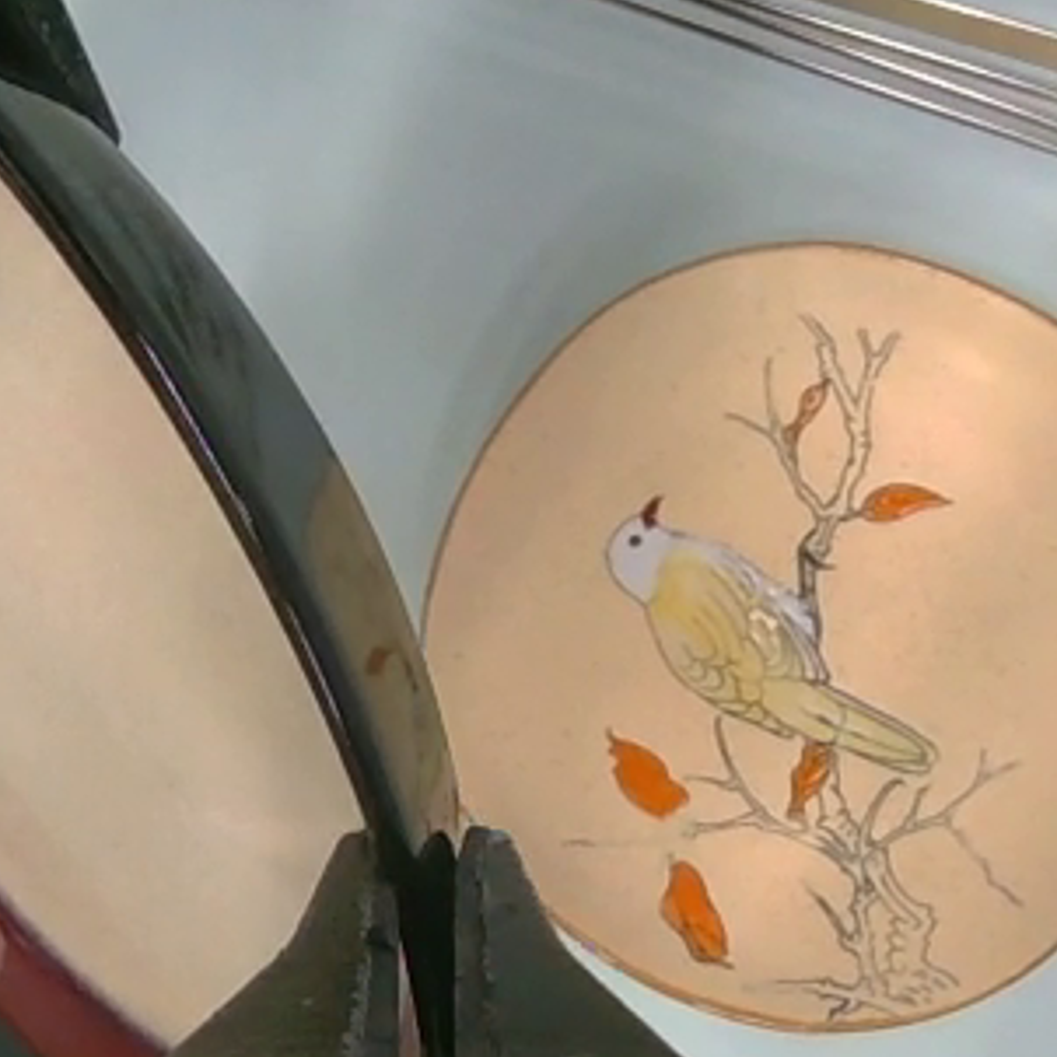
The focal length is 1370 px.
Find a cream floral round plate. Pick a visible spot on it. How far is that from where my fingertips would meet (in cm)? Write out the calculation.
Where the fingertips would meet: at (431, 854), depth ≈ 14.9 cm
Cream floral round plate: at (827, 603), depth ≈ 37.2 cm
Ahead = object depth - fingertip depth = 37.2 - 14.9 = 22.3 cm
Right of the fingertips ≈ 10.6 cm
Down from the fingertips ≈ -4.3 cm
Straight-line distance = √(ahead² + right² + down²) = √(22.3² + 10.6² + (-4.3)²) = 25.1 cm
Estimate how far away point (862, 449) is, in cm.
36.6
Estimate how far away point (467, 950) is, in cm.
10.6
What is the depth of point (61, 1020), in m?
0.249
